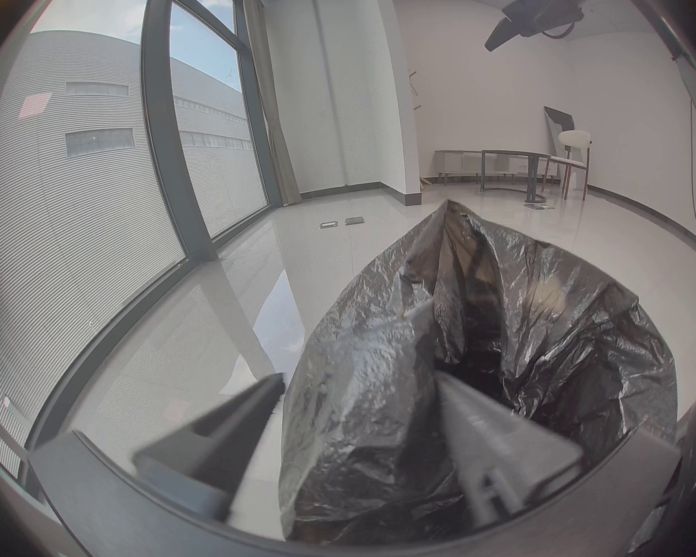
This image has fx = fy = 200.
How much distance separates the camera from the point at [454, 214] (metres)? The depth is 0.141 metres.
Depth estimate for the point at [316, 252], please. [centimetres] Close to 91.8 centimetres.
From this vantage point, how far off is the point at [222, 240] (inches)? 48.9 inches, roughly.
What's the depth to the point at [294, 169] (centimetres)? Around 232.2 centimetres.
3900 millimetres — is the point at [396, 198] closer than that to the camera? Yes
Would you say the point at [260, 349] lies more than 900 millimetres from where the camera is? No
